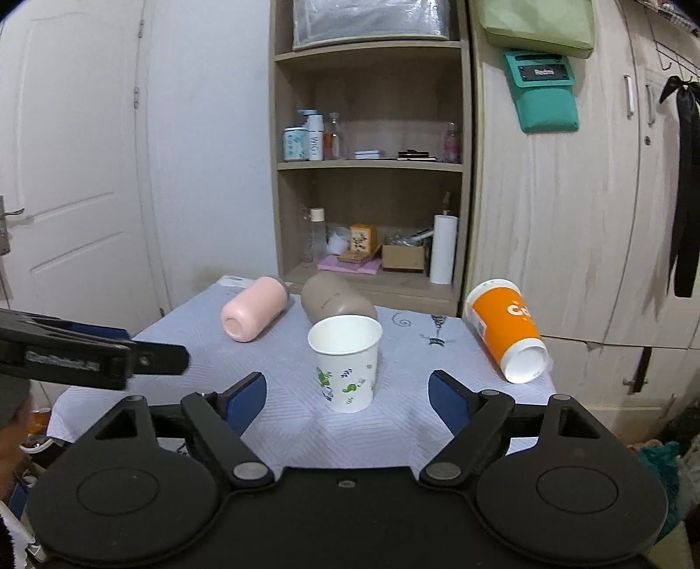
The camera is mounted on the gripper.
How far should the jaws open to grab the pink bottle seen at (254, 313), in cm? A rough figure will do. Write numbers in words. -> Six centimetres
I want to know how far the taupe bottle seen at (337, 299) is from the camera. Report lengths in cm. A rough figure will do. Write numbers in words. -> Forty centimetres
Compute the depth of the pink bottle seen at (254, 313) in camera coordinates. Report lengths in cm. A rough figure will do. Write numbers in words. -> Forty-two centimetres
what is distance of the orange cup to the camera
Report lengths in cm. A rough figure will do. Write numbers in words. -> Thirty-six centimetres
